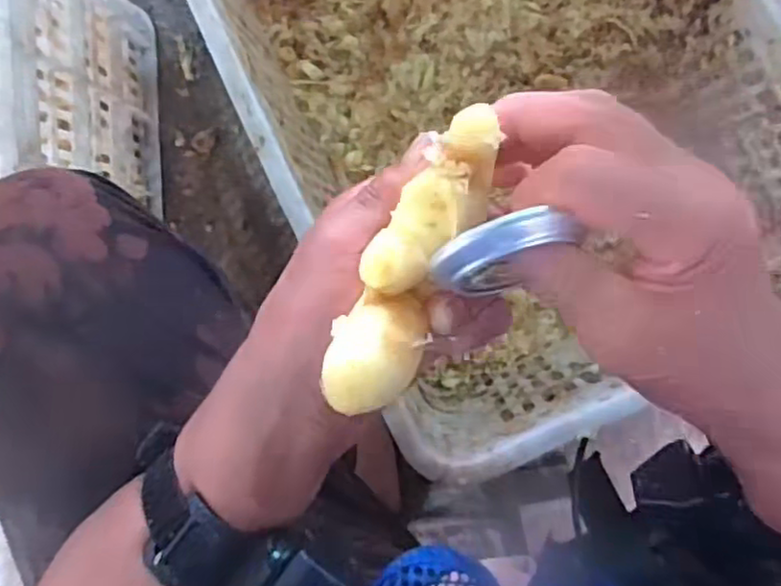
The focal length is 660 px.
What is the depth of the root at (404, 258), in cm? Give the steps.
Edges: (482, 104), (345, 417)
Real size ≈ 12.6 cm
Apparent size = √((482 − 345)² + (417 − 104)²) = 342 px
Distance from the camera = focal length × real size ÷ apparent size = 660 × 12.6 ÷ 342 = 24.3 cm
